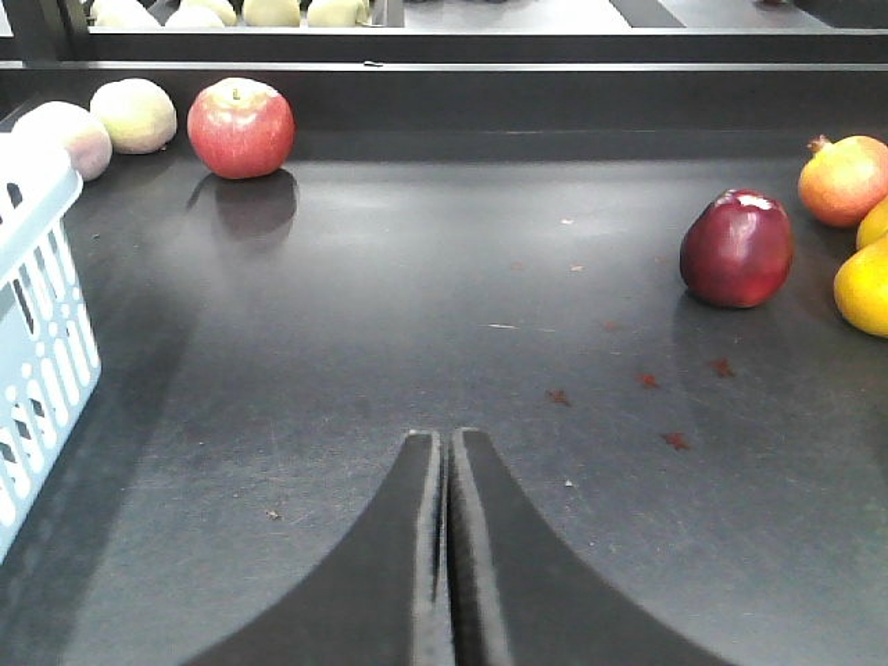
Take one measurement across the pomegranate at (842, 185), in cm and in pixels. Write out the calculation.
Real size ≈ 7.6 cm
Endpoints: (842, 139), (842, 226)
Size in the image = 226 - 139 = 87 px
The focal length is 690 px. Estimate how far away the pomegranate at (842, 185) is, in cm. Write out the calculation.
Depth = focal length * real size / size in the image = 690 * 7.6 / 87 = 60.3 cm
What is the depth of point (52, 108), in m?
0.65
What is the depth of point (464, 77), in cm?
77.6
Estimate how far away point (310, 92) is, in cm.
77.7
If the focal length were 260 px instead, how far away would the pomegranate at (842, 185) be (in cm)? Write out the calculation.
Depth = focal length * real size / size in the image = 260 * 7.6 / 87 = 22.7 cm
